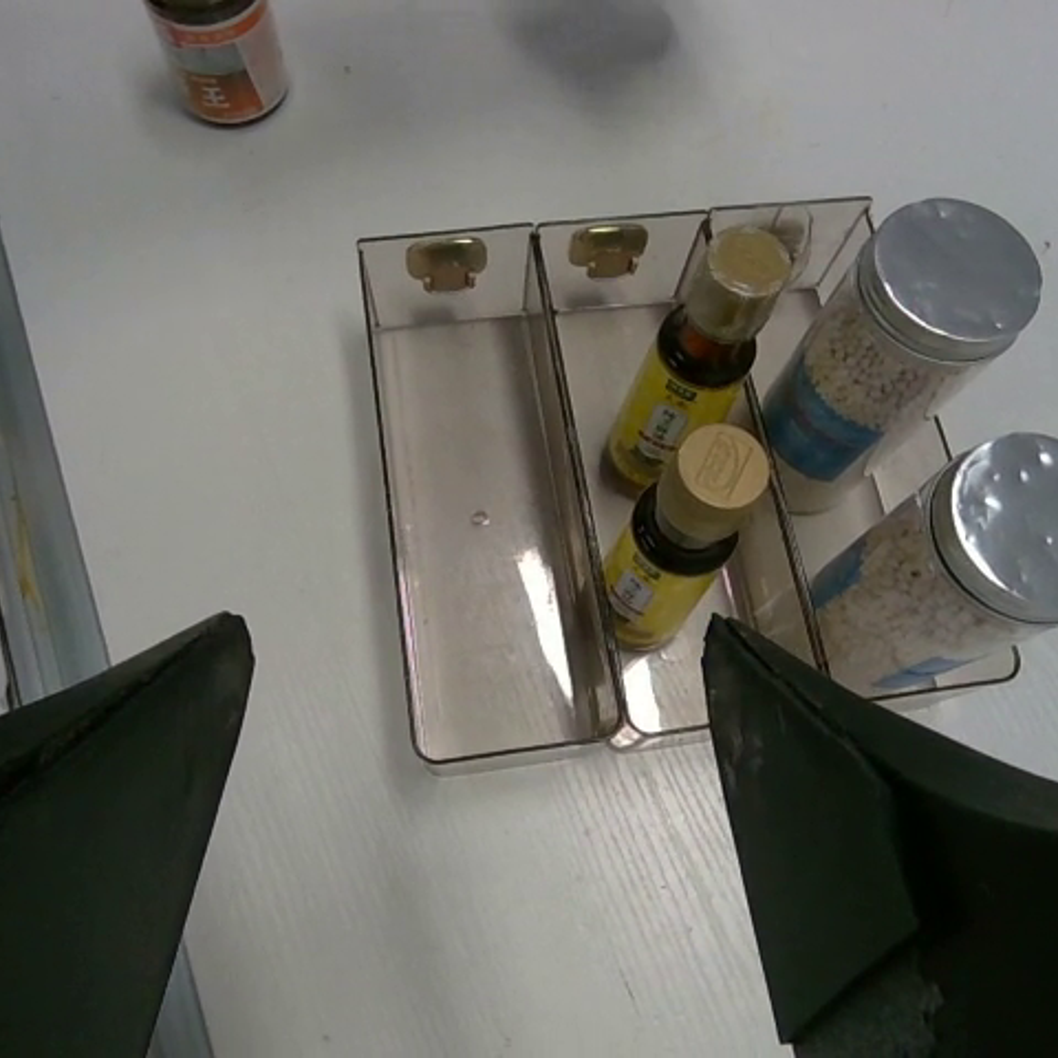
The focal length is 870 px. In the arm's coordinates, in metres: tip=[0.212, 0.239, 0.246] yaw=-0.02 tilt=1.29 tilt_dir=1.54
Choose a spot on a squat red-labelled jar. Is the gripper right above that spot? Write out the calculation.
Squat red-labelled jar: pixel (219, 42)
Where the gripper would land: (465, 795)
Gap right in the image ~ -0.136 m
Gap up in the image ~ 0.354 m
Image right, in the arm's axes = (cos(yaw), sin(yaw)) = (cos(-0.02), sin(-0.02)) = (1.000, -0.020)
Image up, in the arm's axes = (-sin(yaw), cos(yaw)) = (0.020, 1.000)
Move = gap right * image right + gap up * image up = -0.136 * (1.000, -0.020) + 0.354 * (0.020, 1.000) = (-0.129, 0.357) m
Target = tip + move = (0.212, 0.239) + (-0.129, 0.357) = (0.083, 0.596) m
Distance to move = sqrt((-0.129)**2 + 0.357**2) = 0.380 m
Lined up (within 0.02 m)? 0.380 >= 0.02, so no
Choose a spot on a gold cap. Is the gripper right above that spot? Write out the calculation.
Gold cap: pixel (715, 479)
Where the gripper would land: (465, 795)
Gap right in the image ~ 0.068 m
Gap up in the image ~ 0.070 m
Image right, in the arm's axes = (cos(yaw), sin(yaw)) = (cos(-0.02), sin(-0.02)) = (1.000, -0.020)
Image up, in the arm's axes = (-sin(yaw), cos(yaw)) = (0.020, 1.000)
Move = gap right * image right + gap up * image up = 0.068 * (1.000, -0.020) + 0.070 * (0.020, 1.000) = (0.069, 0.069) m
Target = tip + move = (0.212, 0.239) + (0.069, 0.069) = (0.281, 0.308) m
Distance to move = sqrt(0.069**2 + 0.069**2) = 0.098 m
Lined up (within 0.02 m)? 0.098 >= 0.02, so no
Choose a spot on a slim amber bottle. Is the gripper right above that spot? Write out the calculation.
Slim amber bottle: pixel (695, 369)
Where the gripper would land: (465, 795)
Gap right in the image ~ 0.077 m
Gap up in the image ~ 0.136 m
Image right, in the arm's axes = (cos(yaw), sin(yaw)) = (cos(-0.02), sin(-0.02)) = (1.000, -0.020)
Image up, in the arm's axes = (-sin(yaw), cos(yaw)) = (0.020, 1.000)
Move = gap right * image right + gap up * image up = 0.077 * (1.000, -0.020) + 0.136 * (0.020, 1.000) = (0.080, 0.134) m
Target = tip + move = (0.212, 0.239) + (0.080, 0.134) = (0.292, 0.373) m
Distance to move = sqrt(0.080**2 + 0.134**2) = 0.156 m
Lined up (within 0.02 m)? 0.156 >= 0.02, so no
